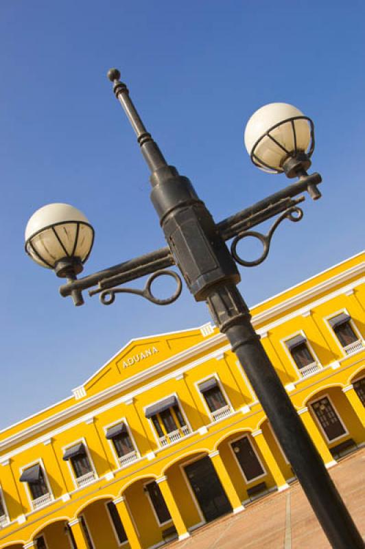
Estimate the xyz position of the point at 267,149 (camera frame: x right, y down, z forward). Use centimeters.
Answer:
(60, -88, 303)

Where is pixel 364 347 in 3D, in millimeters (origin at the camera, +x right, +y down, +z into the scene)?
(8043, 3226, 18844)

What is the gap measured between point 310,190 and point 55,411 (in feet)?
61.8

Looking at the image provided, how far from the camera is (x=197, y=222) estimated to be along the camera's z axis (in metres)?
2.41

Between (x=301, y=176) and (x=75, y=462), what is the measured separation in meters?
18.6

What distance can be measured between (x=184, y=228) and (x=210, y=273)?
1.04 ft

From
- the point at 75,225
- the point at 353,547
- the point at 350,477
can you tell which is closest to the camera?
the point at 353,547

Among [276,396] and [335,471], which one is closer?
[276,396]

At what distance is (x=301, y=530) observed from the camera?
9.70 metres

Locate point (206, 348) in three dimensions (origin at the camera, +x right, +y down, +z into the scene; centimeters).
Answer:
(111, 336, 1942)

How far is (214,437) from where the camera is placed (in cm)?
1811

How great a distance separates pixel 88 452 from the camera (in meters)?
18.5

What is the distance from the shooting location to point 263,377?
2.07m

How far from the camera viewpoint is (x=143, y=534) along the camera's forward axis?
18688 mm

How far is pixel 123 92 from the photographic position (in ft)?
9.76

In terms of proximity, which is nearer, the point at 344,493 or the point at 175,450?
the point at 344,493

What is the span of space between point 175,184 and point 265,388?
4.20 ft

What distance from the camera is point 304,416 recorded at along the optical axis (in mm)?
17906

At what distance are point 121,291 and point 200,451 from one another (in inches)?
666

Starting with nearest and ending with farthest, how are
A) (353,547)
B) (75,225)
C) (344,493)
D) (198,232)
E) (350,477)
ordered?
(353,547) < (198,232) < (75,225) < (344,493) < (350,477)

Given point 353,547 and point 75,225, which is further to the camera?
point 75,225

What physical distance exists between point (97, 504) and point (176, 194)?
20391 millimetres

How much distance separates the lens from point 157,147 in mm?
2805
